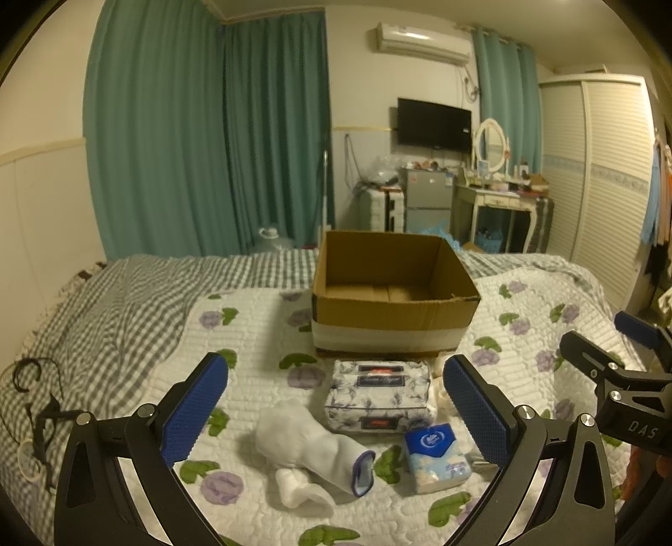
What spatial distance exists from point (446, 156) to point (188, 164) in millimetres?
2073

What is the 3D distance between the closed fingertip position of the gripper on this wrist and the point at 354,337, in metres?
0.20

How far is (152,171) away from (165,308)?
3.341 feet

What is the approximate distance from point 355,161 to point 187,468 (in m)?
2.24

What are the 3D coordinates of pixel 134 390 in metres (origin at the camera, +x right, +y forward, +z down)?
(-0.268, 0.250, 0.145)

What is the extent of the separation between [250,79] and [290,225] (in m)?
1.44

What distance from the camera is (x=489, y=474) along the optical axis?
172 millimetres

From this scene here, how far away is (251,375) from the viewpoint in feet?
1.08

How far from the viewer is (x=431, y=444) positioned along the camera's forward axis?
0.684 feet

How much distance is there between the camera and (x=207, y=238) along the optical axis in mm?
1643

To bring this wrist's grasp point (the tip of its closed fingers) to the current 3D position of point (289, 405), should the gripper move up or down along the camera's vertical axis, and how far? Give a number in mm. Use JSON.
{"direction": "down", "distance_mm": 94}

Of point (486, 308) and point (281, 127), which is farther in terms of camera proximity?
point (281, 127)

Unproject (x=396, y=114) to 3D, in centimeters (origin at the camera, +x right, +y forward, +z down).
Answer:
(54.1, 182.9, -143.4)

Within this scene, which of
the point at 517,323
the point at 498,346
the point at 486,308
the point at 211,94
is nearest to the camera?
the point at 498,346

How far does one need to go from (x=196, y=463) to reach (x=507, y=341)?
48.0cm

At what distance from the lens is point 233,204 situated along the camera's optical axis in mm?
2111

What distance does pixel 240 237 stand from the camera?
2.26 metres

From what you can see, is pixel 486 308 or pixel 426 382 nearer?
pixel 426 382

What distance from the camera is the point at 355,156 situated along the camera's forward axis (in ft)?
6.61

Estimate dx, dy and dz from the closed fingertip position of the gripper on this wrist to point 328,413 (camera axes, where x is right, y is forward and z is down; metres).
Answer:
(-0.004, 0.111, 0.099)

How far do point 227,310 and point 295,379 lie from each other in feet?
0.64

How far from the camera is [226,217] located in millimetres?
1991

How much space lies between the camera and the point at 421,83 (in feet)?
5.52

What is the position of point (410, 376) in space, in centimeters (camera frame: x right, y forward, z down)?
(8.5, 26.2, 10.3)

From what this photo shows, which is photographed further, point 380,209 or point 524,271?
point 380,209

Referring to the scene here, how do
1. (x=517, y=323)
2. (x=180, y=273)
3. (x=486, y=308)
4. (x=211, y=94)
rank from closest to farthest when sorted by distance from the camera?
(x=517, y=323)
(x=486, y=308)
(x=180, y=273)
(x=211, y=94)

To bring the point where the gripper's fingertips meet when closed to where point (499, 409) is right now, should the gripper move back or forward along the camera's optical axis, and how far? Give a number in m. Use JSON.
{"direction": "back", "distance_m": 0.069}
